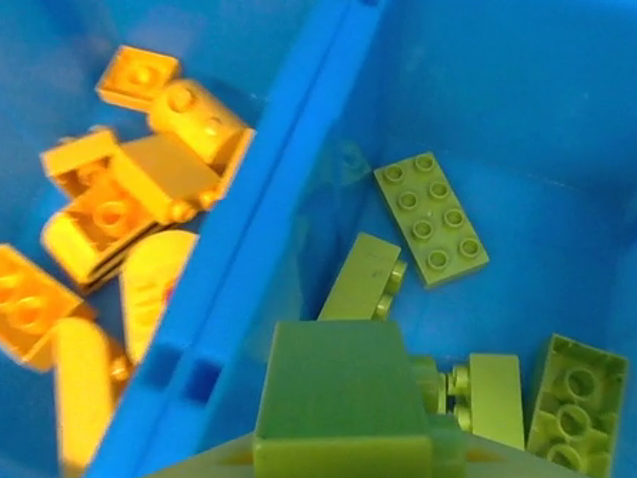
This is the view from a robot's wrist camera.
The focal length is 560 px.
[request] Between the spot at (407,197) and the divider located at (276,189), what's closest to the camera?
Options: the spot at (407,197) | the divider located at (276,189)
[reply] the divider located at (276,189)
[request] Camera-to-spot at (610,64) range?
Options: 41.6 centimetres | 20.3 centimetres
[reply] 20.3 centimetres
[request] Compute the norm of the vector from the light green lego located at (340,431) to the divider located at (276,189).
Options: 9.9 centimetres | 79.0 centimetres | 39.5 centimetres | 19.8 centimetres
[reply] 9.9 centimetres
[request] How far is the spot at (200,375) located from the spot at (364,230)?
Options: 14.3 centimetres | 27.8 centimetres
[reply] 14.3 centimetres
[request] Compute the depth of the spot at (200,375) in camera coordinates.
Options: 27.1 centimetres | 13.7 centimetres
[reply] 13.7 centimetres
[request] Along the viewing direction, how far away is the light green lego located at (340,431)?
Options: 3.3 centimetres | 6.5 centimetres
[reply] 6.5 centimetres
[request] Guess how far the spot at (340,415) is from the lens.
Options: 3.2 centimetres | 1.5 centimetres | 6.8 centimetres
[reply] 6.8 centimetres
